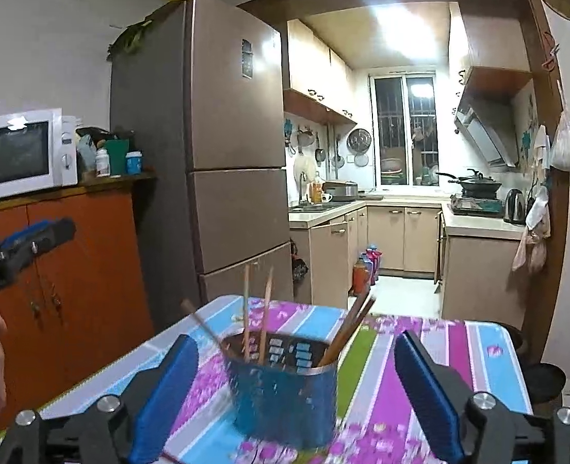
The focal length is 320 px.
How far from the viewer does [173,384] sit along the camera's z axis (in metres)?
0.09

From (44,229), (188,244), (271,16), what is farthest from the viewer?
(271,16)

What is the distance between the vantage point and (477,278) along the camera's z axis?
146.3 cm

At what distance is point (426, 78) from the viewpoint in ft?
10.16

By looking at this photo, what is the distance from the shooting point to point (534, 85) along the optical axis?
1.12 meters

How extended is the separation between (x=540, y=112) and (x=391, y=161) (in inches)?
94.89

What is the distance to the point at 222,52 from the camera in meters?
1.03

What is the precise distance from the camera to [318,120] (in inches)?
125.56

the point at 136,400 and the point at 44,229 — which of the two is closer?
the point at 136,400

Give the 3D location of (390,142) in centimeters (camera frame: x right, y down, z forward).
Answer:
(122.1, -105.9, 346.8)

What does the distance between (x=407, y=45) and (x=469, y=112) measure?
1041 mm

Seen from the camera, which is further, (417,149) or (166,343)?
(417,149)

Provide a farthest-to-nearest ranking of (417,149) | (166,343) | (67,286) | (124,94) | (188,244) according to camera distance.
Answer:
(417,149) > (124,94) > (188,244) > (67,286) > (166,343)

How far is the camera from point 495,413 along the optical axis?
0.06m

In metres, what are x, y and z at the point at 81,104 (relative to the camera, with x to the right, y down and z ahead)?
(-0.916, -0.596, 1.133)

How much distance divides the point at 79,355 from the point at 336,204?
2.49 meters

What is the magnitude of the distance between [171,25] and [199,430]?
4.151ft

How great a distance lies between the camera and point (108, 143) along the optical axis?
93.7 cm

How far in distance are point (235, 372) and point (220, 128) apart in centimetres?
91.0

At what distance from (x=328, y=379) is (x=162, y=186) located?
0.98 meters

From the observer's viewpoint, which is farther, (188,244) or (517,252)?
(517,252)

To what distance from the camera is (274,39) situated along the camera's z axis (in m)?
1.29

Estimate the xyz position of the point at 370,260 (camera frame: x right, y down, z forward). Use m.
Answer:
(0.794, 0.257, 2.881)
